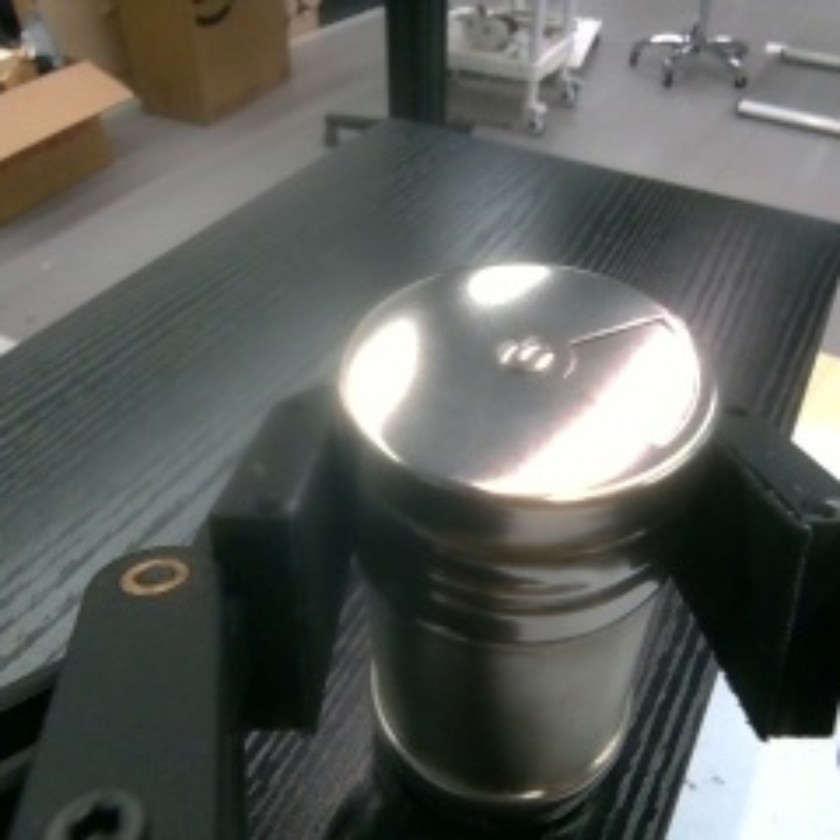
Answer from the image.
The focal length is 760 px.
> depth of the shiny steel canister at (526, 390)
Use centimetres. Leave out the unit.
6.6
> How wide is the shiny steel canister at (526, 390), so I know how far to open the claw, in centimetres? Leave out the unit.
2.9
